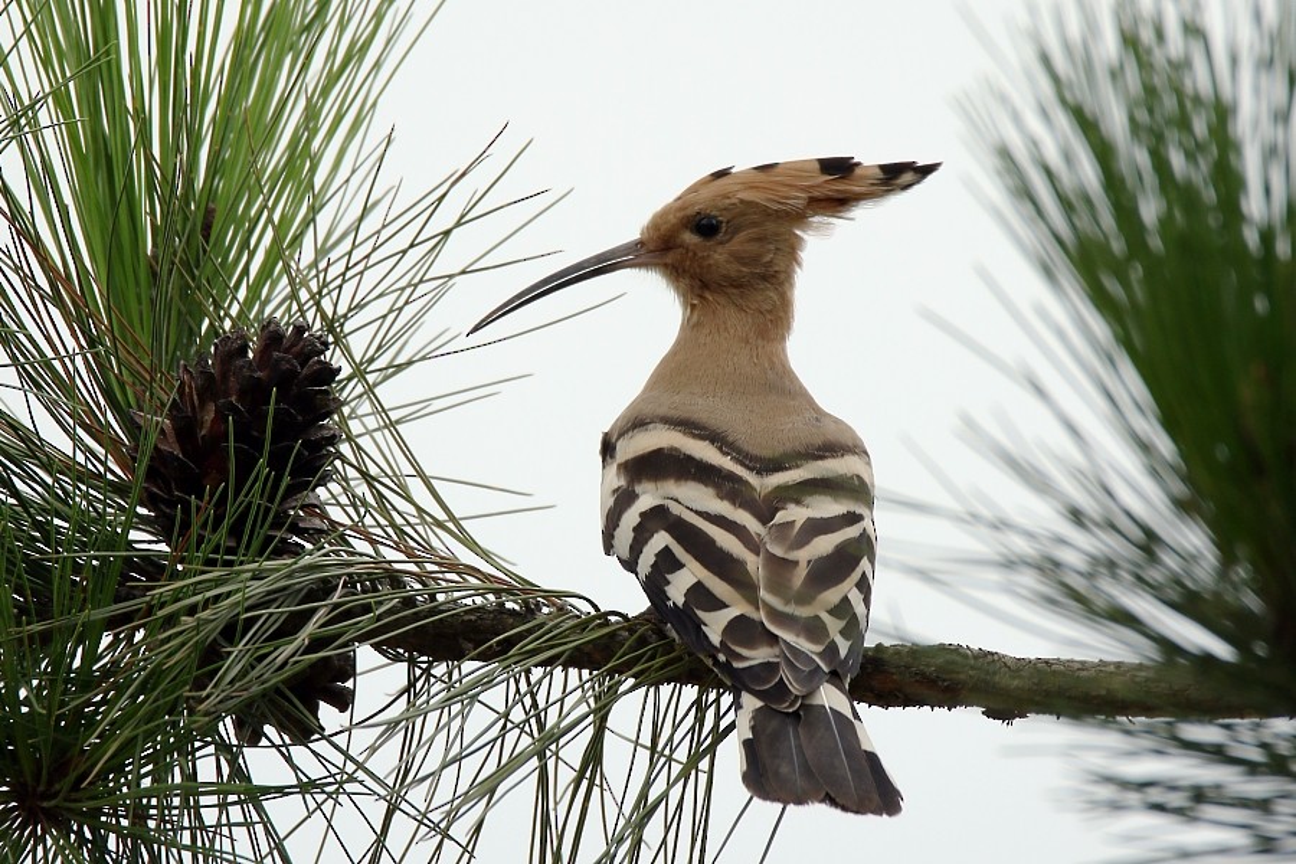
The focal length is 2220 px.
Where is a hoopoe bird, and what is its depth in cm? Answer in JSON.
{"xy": [752, 474], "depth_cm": 70.3}
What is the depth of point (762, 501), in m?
0.69
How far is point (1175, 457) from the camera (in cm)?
41.4
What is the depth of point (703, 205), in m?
0.85
